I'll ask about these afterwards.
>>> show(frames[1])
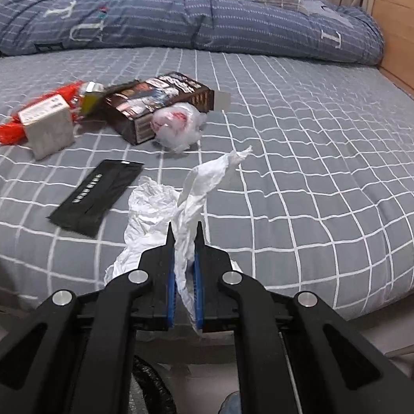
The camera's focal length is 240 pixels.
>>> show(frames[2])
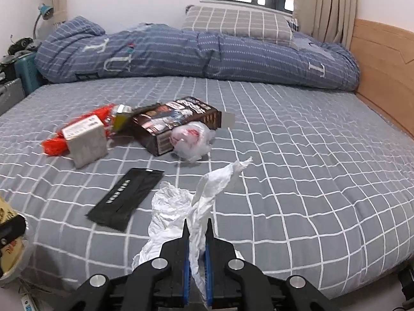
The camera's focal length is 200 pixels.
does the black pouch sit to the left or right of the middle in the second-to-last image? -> left
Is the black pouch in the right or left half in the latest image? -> left
